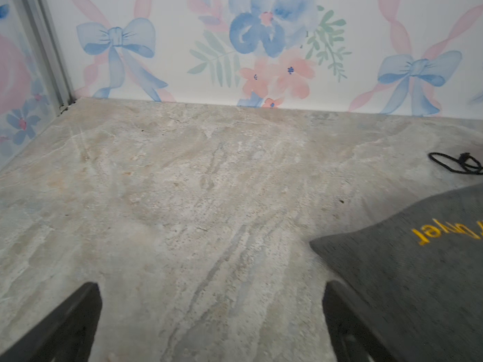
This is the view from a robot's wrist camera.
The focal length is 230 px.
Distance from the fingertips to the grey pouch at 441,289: 15 centimeters.
